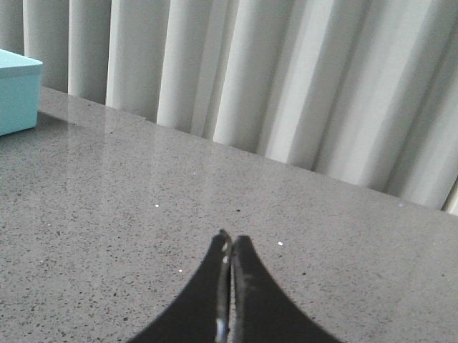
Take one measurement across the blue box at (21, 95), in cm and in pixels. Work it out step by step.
Physical size ≈ 11.3 cm
Edge pixels: (21, 56), (21, 129)
Size in the image = 129 − 56 = 73 px
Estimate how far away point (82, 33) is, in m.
0.701
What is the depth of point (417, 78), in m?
0.547
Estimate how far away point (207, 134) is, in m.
0.709
